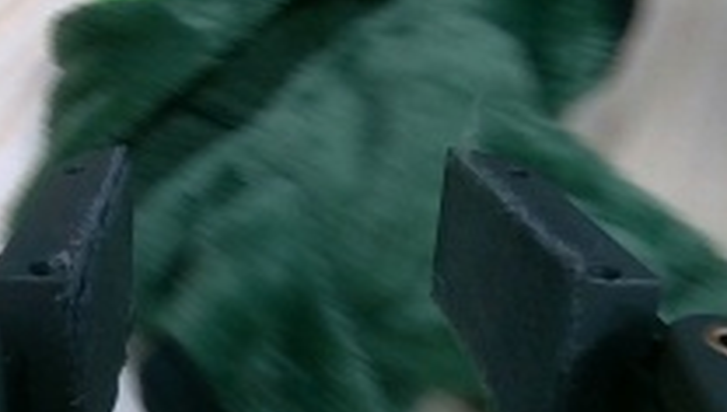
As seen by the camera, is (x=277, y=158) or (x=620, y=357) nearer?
(x=620, y=357)

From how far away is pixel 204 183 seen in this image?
164 mm

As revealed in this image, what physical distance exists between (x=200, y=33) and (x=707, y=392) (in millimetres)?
145

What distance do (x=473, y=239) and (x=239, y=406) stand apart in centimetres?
7.0

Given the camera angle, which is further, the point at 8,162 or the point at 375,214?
the point at 8,162

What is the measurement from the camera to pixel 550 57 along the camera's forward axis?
7.76 inches

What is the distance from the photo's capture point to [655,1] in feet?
0.91

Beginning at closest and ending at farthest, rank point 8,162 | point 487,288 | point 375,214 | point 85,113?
1. point 487,288
2. point 375,214
3. point 85,113
4. point 8,162

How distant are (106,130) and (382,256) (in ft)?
0.24

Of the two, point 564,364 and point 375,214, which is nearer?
point 564,364

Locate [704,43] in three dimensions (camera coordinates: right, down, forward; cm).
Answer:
(10.9, -5.4, 26.9)

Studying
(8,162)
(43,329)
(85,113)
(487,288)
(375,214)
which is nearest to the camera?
(43,329)

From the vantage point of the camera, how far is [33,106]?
0.705ft

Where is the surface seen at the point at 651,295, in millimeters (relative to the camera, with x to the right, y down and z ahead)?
(26, 8, 77)

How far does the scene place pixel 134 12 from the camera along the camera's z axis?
185 mm

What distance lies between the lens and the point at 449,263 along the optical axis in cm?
10.5

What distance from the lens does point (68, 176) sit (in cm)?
9.2

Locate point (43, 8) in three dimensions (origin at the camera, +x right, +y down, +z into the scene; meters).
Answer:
(-0.106, -0.066, 0.235)

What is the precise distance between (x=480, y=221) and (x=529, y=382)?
2.1 cm

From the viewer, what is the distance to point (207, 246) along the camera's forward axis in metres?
0.15

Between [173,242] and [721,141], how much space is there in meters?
0.17

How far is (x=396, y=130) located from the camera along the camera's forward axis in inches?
6.54
